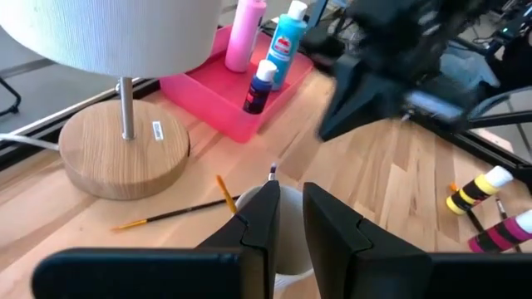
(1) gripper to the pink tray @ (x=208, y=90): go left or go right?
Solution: left
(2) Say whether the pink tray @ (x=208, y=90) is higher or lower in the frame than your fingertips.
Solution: higher
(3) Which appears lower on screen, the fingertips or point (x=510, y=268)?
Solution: point (x=510, y=268)
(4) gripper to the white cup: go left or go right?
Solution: right
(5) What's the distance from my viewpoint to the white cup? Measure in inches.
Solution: 10.2 inches
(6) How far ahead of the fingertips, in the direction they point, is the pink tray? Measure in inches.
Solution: 11.5 inches
